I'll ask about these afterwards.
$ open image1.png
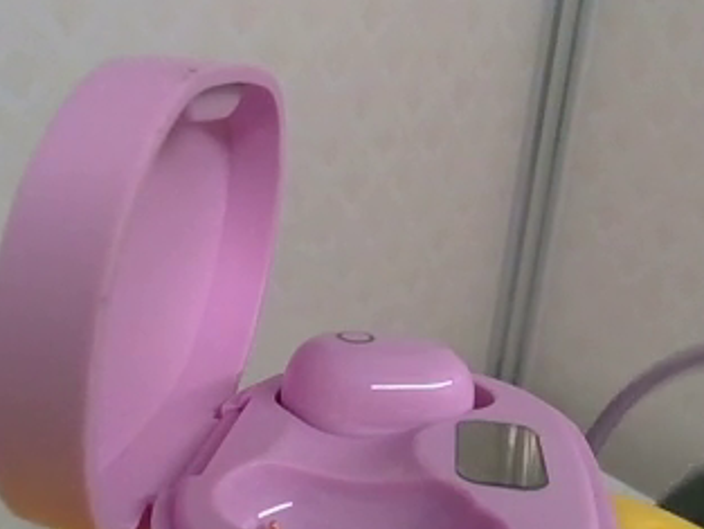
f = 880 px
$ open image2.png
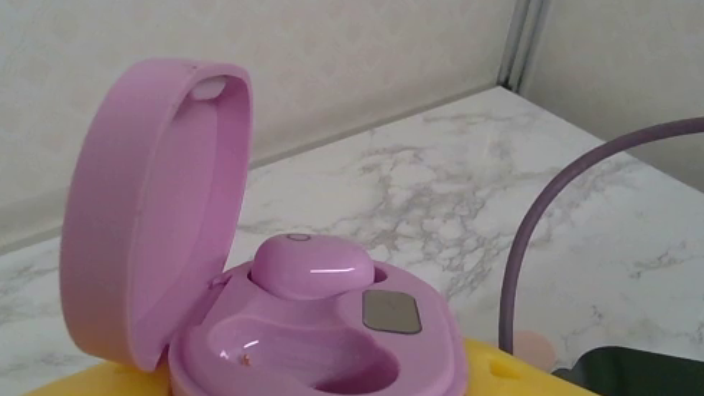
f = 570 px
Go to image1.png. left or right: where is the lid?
Left

